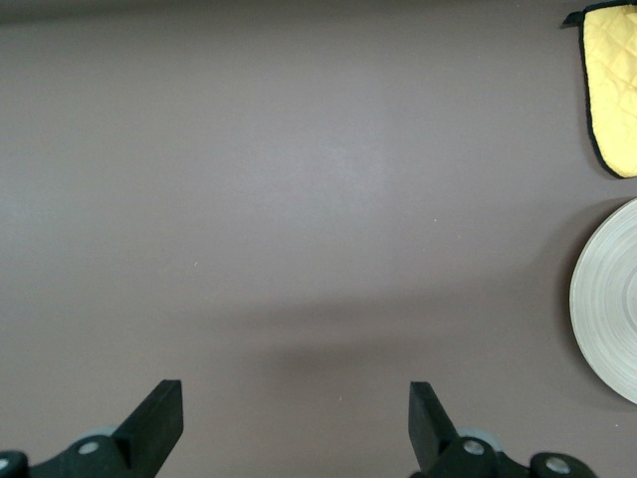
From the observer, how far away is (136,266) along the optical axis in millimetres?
537

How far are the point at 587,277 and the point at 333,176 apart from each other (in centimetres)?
35.9

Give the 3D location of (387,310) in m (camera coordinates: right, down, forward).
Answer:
(0.091, 0.092, 0.534)

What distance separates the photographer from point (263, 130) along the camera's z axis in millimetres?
526

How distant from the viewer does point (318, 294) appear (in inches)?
21.05

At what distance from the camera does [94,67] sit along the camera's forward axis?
528 millimetres

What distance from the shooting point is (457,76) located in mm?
516

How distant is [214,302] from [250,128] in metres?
0.24

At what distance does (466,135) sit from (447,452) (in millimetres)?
490

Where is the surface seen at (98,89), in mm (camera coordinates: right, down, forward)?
(-309, -214, 529)

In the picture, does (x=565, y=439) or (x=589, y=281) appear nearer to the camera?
(x=589, y=281)

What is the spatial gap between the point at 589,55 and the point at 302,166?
404 mm

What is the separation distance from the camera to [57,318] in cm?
54.4

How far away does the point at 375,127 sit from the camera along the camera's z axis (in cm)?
52.2

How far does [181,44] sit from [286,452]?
58.8 cm

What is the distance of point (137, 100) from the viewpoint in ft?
1.73

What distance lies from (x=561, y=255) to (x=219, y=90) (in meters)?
0.52

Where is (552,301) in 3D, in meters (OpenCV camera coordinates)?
(0.319, 0.080, 0.528)

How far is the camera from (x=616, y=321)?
0.51 m
